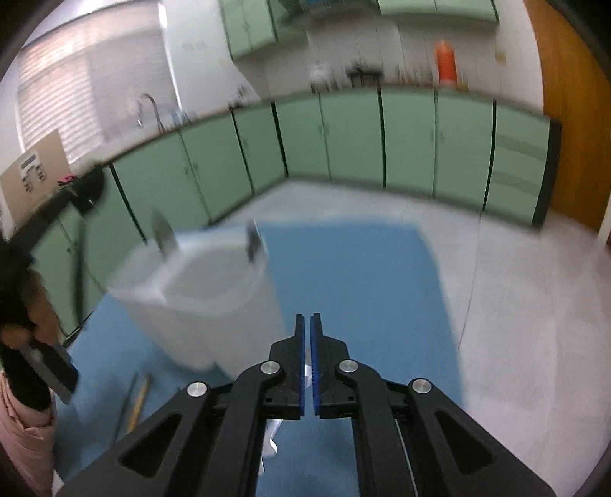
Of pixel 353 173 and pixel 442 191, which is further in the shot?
pixel 353 173

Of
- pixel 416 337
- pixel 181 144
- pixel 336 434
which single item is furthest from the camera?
pixel 181 144

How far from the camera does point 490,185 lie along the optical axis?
1.109 m

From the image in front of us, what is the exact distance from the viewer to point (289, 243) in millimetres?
388

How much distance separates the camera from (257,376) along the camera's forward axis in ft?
0.226

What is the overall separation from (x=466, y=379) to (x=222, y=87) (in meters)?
2.774

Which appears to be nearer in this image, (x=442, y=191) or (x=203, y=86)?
(x=442, y=191)

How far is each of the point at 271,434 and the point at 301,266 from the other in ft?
0.741

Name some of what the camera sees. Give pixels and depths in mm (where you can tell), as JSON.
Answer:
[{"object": "thin white utensil", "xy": [307, 373]}, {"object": "mat", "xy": [363, 283], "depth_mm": 289}, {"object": "white holder", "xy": [205, 302]}]

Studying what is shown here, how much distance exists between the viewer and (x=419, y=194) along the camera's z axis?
150.3 centimetres

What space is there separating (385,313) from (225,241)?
18.2 centimetres

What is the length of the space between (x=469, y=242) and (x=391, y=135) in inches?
33.34

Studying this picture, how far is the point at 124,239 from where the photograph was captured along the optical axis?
1.145 metres

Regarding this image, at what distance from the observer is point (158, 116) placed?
55.13 inches

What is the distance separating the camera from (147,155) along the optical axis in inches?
44.10

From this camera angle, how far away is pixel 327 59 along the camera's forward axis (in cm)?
171.9

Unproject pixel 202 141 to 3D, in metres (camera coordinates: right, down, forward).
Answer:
(-0.706, -0.744, 1.390)

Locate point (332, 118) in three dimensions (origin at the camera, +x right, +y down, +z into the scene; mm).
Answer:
(200, -969, 1565)
